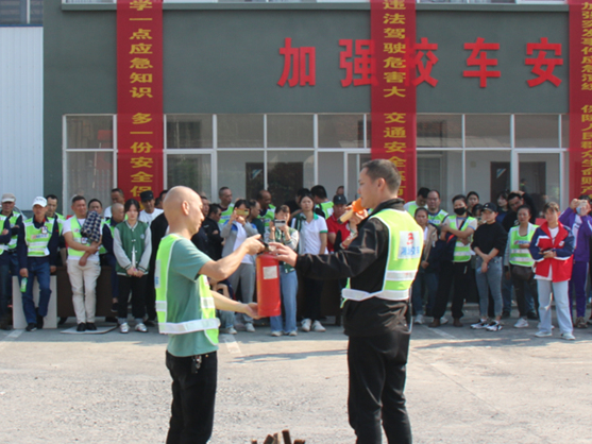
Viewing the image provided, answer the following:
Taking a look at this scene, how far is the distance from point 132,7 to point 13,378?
389 inches

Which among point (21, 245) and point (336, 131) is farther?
point (336, 131)

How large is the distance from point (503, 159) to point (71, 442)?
13.6 m

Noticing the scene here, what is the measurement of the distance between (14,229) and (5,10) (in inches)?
571

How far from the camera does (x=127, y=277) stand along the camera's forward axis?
46.1 ft

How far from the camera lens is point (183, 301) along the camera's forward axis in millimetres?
5497

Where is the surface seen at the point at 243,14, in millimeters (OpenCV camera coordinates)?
(-1014, -3975, 18104)

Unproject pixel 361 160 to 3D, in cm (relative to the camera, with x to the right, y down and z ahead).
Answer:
(127, -119, 1863)

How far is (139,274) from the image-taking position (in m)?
13.5

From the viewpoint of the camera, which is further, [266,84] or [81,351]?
[266,84]

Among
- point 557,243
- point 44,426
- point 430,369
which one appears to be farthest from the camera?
point 557,243

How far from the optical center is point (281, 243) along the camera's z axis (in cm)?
560

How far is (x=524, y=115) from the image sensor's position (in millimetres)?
19093

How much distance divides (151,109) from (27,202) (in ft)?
32.3

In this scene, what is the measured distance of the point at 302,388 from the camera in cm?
950

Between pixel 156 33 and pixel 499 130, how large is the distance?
6.99 m

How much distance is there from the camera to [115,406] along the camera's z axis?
850 cm

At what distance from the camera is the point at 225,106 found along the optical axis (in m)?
18.1

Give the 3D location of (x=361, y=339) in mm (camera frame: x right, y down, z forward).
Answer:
(404, 730, 5857)

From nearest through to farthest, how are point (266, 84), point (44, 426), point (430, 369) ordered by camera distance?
point (44, 426)
point (430, 369)
point (266, 84)

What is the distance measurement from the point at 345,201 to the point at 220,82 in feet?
12.0

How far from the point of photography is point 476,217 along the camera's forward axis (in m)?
15.7

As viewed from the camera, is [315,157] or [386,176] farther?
[315,157]
